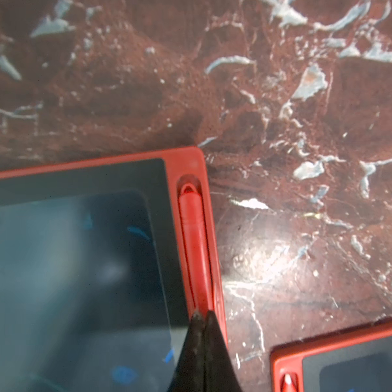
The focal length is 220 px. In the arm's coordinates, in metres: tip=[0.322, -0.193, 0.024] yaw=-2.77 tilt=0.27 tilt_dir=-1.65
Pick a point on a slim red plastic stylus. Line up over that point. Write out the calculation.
Slim red plastic stylus: pixel (192, 244)
Going straight down, the gripper lands at: (200, 306)
Offset right in the picture ≈ -0.003 m
Offset up in the picture ≈ 0.032 m
Picture right, in the arm's axes = (cos(yaw), sin(yaw)) = (cos(-2.77), sin(-2.77)) = (-0.932, -0.363)
Picture up, in the arm's axes = (-sin(yaw), cos(yaw)) = (0.363, -0.932)
Move = offset right · picture right + offset up · picture up = -0.003 · (-0.932, -0.363) + 0.032 · (0.363, -0.932) = (0.014, -0.029) m
Goal = tip + move = (0.322, -0.193) + (0.014, -0.029) = (0.336, -0.222) m
Distance to move = √(0.014² + (-0.029)²) = 0.032 m
Already lined up (within 0.02 m)? 0.032 ≥ 0.02, so no
